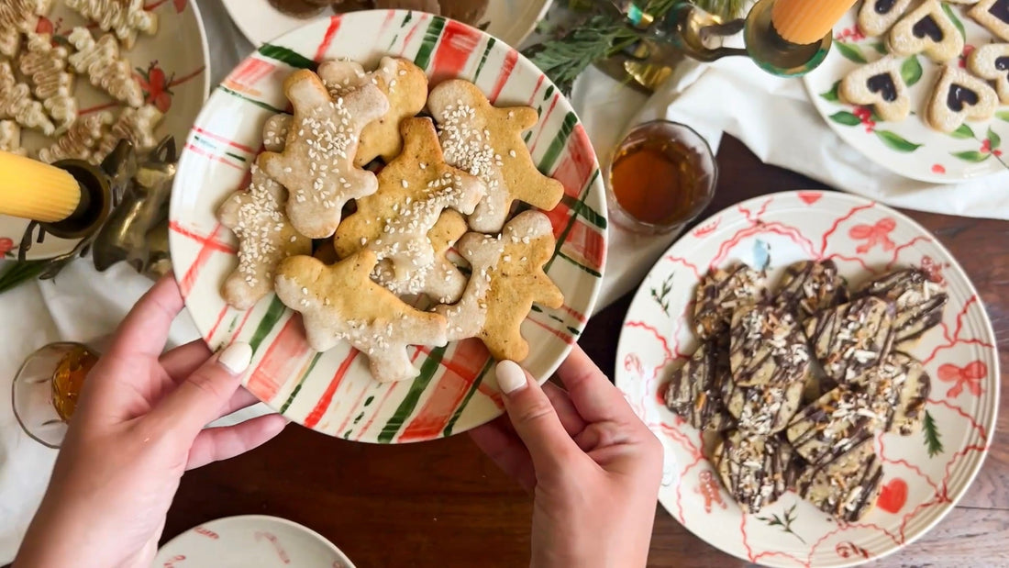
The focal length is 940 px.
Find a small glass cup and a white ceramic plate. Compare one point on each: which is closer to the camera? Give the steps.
Small glass cup: pixel (659, 178), depth ≈ 56.5 cm
White ceramic plate: pixel (282, 334), depth ≈ 46.3 cm
Comparison: 46.3 < 56.5
Closer to the camera: white ceramic plate
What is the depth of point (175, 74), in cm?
52.9
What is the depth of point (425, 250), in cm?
45.8
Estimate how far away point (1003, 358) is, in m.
0.589
